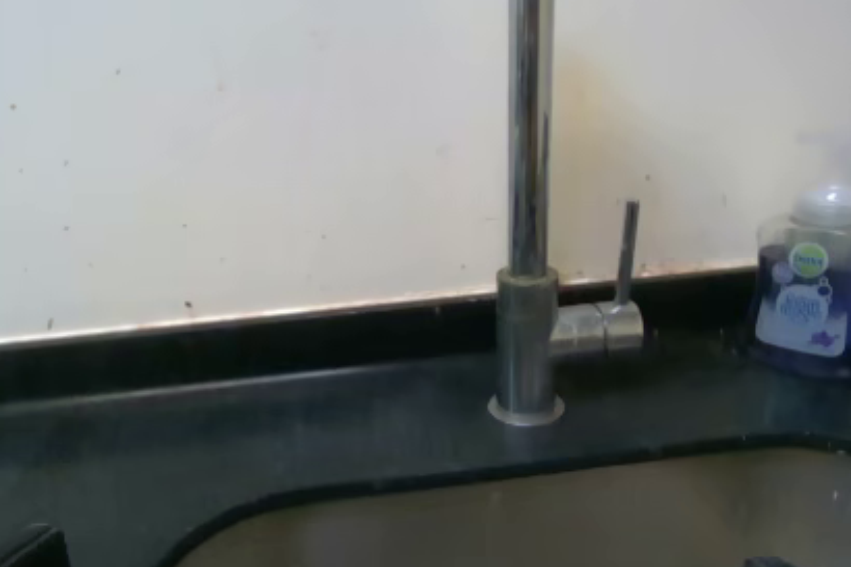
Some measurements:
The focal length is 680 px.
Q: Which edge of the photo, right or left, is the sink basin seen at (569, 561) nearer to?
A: Right.
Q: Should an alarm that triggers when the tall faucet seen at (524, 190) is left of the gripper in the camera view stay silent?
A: Yes.
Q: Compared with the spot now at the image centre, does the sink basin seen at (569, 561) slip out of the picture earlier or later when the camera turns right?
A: Later.
